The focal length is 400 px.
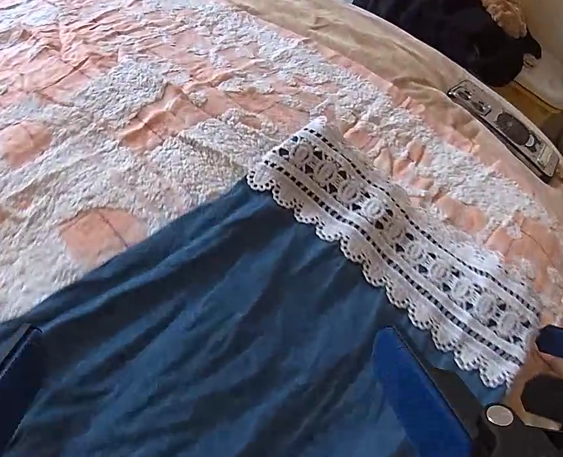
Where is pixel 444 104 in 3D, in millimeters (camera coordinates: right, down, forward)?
(179, -128, 391)

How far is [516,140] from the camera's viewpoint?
1.316 feet

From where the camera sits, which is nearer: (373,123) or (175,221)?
(175,221)

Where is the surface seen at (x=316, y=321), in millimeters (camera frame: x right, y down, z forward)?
(19, 48, 205)

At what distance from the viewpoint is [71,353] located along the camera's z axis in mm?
161

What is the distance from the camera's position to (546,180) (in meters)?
0.383

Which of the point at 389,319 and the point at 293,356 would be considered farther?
the point at 389,319

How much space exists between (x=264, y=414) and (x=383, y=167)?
0.214 meters

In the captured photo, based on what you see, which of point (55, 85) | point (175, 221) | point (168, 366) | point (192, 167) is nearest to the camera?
point (168, 366)

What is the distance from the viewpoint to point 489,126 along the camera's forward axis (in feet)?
1.317

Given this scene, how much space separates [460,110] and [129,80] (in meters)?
0.337

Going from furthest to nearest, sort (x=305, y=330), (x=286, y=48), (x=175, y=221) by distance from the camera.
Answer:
(x=286, y=48), (x=175, y=221), (x=305, y=330)

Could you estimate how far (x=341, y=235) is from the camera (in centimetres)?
23.4

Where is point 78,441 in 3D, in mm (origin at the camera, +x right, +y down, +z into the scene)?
(-84, 95, 141)

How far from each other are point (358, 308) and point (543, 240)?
0.195 m

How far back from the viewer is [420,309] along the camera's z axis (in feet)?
0.727

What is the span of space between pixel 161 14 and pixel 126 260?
1.136 feet

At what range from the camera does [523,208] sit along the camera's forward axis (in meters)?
0.303

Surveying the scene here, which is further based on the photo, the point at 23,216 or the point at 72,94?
the point at 72,94

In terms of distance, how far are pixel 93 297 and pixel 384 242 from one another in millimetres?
166

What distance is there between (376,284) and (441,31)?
0.892m

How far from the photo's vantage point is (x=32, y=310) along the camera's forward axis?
16.9cm

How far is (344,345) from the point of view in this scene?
0.654ft
